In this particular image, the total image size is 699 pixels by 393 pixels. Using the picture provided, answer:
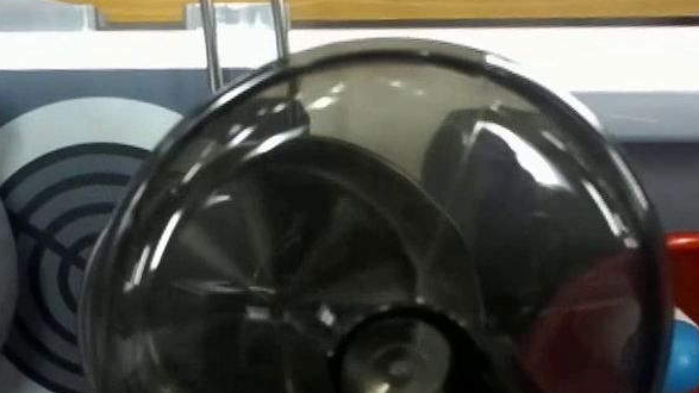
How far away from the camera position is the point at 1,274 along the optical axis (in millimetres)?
242

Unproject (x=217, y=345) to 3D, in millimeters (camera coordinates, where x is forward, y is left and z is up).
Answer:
(170, 26, -30)

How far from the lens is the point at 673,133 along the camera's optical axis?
278 millimetres

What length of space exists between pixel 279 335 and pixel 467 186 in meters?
0.046

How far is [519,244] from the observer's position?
17.4cm

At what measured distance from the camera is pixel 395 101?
17.1 cm

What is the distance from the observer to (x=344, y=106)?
0.560 feet

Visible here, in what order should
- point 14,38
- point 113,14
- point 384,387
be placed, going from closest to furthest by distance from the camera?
point 384,387 < point 14,38 < point 113,14

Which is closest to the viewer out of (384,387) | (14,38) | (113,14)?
(384,387)

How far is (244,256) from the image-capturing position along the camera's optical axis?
17.0 centimetres

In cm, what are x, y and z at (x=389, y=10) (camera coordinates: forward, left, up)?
(76.4, -3.2, 15.5)

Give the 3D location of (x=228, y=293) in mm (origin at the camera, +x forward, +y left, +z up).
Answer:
(170, 24, -19)

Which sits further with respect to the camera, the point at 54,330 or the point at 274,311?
the point at 54,330

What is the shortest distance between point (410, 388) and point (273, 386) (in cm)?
2.9

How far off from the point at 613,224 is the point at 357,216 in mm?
50

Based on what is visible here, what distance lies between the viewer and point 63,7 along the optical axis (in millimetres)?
300

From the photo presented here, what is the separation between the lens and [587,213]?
0.175m

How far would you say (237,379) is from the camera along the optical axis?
171 mm

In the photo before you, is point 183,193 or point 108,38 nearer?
point 183,193

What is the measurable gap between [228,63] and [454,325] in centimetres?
13.1

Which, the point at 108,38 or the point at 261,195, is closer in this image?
the point at 261,195

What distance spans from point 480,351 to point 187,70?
14.0 cm
